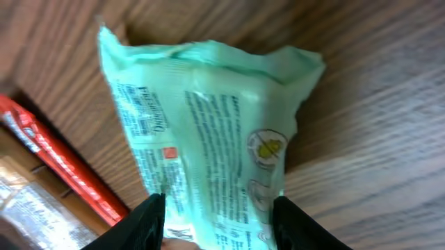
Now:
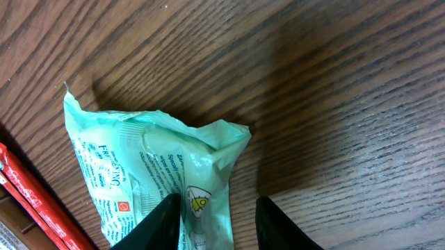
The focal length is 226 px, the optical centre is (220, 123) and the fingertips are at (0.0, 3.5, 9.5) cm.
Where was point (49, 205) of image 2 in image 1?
[81, 170]
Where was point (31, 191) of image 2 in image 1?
[63, 157]
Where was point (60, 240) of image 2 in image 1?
[95, 202]
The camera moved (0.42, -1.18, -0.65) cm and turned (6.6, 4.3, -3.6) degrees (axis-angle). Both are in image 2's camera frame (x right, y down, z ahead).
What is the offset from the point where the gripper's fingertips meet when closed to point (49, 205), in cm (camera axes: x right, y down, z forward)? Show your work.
Same point in image 1: (81, 170)
Lens distortion: small
Corrected for the turn = (81, 170) rotated by (-6.6, -4.3, 3.6) degrees = (48, 191)
Disparity in y = 191 − 205 = -14 px
Pixels from centre = 191 − 123 = 68 px
Depth = (focal length × move down − pixels from centre × move ahead) ÷ disparity = (226 × (-1.18) − 68 × (-0.65)) ÷ (-14) = (-266.68 − (-44.2)) ÷ (-14) = -222.48 ÷ (-14) = 15.9 cm
Right of the camera ≈ -12.2 cm
Down from the camera ≈ 5.9 cm
Offset = (right, down, depth) − fingertips = (-12.2, 5.9, 15.9) − (0.0, 3.5, 9.5) = (-12.2, 2.4, 6.4) cm
Would closing now pinch that exact spot? no
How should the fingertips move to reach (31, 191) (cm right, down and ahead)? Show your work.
Same point in image 1: (63, 157)
Lens distortion: small
Corrected for the turn = (63, 157) rotated by (-6.6, -4.3, 3.6) degrees = (29, 176)
Disparity in y = 176 − 191 = -15 px
Pixels from centre = 176 − 123 = 53 px
Depth = (focal length × move down − pixels from centre × move ahead) ÷ disparity = (226 × (-1.18) − 53 × (-0.65)) ÷ (-15) = (-266.68 − (-34.45)) ÷ (-15) = -232.23 ÷ (-15) = 15.5 cm
Right of the camera = (x − centre x) × depth ÷ focal length = (31 − 220) × 15.5 ÷ 226 = -13.0 cm
Down from the camera = (y − centre y) × depth ÷ focal length = (191 − 123) × 15.5 ÷ 226 = 4.7 cm
Offset = (right, down, depth) − fingertips = (-13.0, 4.7, 15.5) − (0.0, 3.5, 9.5) = (-13.0, 1.2, 6.0) cm
Would closing now pinch that exact spot? no
